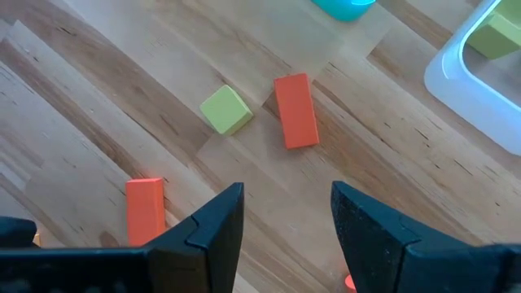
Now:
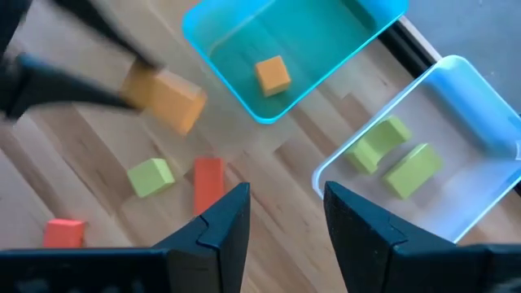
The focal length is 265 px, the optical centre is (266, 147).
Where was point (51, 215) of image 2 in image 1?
[127, 175]
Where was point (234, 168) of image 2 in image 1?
[321, 86]
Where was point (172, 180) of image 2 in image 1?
[249, 113]
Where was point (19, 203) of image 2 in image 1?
[92, 167]
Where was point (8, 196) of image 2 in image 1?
[80, 162]
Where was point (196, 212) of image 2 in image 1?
[287, 143]
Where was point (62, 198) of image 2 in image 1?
[133, 155]
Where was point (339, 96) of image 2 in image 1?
out of view
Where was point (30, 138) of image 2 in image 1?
[86, 97]
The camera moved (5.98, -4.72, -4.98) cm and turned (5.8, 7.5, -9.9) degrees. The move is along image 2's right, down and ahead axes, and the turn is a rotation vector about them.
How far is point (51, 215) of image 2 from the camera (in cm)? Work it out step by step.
In image 1: (127, 175)
Lens distortion: small
Corrected for the turn = (127, 175) rotated by (-5.8, -7.5, 9.9) degrees = (72, 176)
Shift in y = 176 - 215 = -39 px
Pixels from centre = 176 - 147 = 29 px
Depth = (focal length * move down - pixels from centre * move ahead) / shift = (265 * (-4.72) - 29 * (-4.98)) / (-39) = (-1250.8 - (-144.42)) / (-39) = -1106.38 / (-39) = 28.4 cm
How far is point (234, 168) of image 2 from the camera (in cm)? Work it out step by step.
In image 1: (321, 86)
Lens distortion: small
Corrected for the turn = (321, 86) rotated by (-5.8, -7.5, 9.9) degrees = (292, 122)
Shift in x = 292 - 234 = 58 px
Pixels from centre = 292 - 266 = 26 px
Depth = (focal length * move right - pixels from centre * move ahead) / shift = (265 * 5.98 - 26 * (-4.98)) / 58 = (1584.7 - (-129.48)) / 58 = 1714.18 / 58 = 29.6 cm
